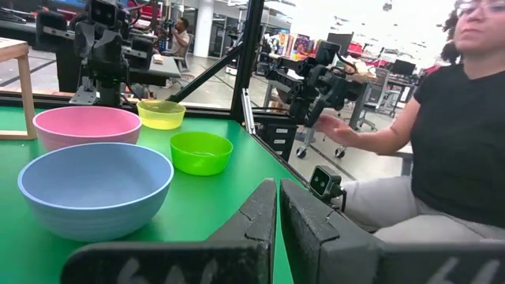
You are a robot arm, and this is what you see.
Operator: Give the depth of the green bowl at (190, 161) relative to the camera. I need it in inches.
Robot: Somewhere near 17.4 inches.
Operator: How far across, left or right, is the green bowl from the jaws in inches?
Robot: Looks like 4.8 inches left.
